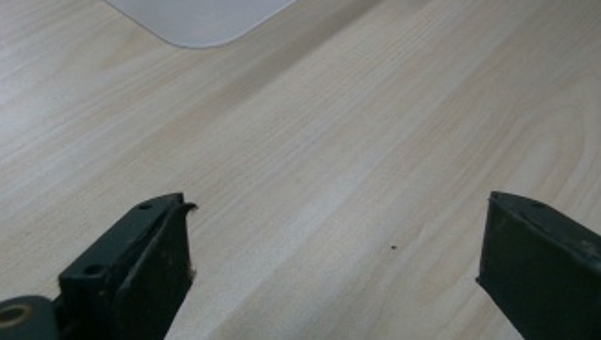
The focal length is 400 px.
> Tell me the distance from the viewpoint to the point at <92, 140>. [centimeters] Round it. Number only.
17
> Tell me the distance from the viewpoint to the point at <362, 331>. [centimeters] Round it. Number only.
13
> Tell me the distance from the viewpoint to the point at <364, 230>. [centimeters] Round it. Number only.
15
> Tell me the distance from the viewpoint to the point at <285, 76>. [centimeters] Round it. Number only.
20
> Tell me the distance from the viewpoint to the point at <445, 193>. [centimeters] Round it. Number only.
16
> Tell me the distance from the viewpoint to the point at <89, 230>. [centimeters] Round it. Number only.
15
